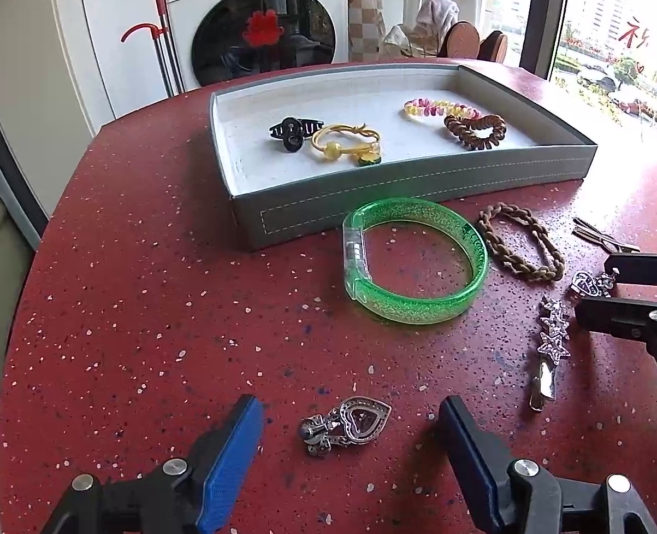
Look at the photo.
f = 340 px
[INFO] camera depth of pixel (510, 82) (centimeters): 42
[INFO] farther from viewpoint pixel (527, 125) vs pixel (212, 398): pixel (527, 125)
[INFO] pixel (404, 48) camera depth (centimeters): 87
